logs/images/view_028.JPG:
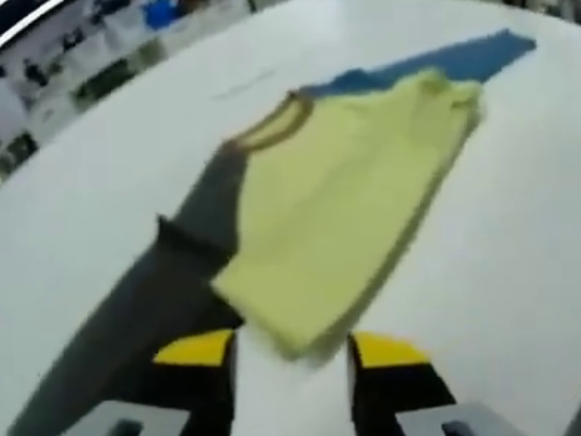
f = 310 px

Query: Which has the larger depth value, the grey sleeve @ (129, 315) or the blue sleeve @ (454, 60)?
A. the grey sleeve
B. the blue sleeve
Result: B. the blue sleeve
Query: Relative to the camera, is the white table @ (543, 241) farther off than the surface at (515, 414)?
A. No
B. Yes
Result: B. Yes
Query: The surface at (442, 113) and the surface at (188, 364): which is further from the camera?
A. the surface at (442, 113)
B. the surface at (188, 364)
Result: A. the surface at (442, 113)
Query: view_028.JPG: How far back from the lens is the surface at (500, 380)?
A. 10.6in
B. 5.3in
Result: B. 5.3in
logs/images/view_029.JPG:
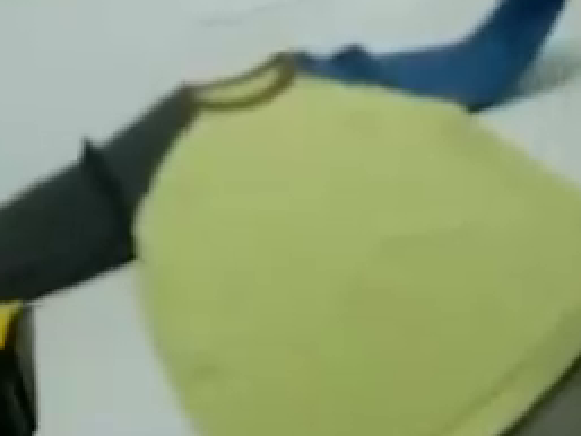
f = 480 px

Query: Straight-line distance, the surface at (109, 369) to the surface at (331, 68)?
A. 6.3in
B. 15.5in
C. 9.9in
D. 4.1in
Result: B. 15.5in
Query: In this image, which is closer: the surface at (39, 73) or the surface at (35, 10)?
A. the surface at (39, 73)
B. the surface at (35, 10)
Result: A. the surface at (39, 73)
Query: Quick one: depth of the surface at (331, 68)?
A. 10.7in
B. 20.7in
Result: B. 20.7in
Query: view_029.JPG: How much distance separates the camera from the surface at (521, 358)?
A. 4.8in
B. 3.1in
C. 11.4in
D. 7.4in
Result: C. 11.4in
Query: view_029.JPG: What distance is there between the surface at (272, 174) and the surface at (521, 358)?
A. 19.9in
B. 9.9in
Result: B. 9.9in
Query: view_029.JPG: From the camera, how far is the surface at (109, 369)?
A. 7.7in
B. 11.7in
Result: B. 11.7in
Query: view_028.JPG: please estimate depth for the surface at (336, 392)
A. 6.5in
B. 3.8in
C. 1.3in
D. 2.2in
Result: A. 6.5in
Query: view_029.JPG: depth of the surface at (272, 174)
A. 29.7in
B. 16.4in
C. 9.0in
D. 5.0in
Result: B. 16.4in
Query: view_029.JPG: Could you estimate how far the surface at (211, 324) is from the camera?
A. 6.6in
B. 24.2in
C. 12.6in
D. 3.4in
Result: C. 12.6in
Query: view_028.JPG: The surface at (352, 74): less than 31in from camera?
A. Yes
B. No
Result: A. Yes
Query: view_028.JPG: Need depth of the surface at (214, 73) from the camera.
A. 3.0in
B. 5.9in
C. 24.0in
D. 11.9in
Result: C. 24.0in
